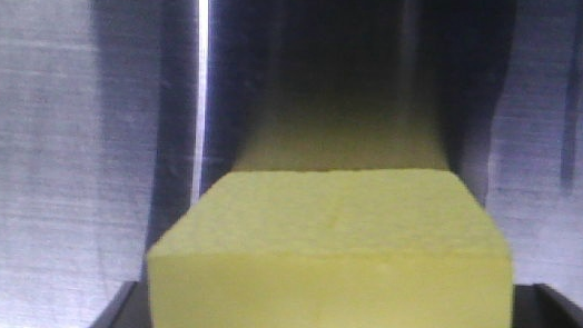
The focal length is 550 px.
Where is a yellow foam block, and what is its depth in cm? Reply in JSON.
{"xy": [332, 306], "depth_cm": 7.7}
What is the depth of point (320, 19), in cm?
13.0
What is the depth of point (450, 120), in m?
0.133
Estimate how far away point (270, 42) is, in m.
0.132
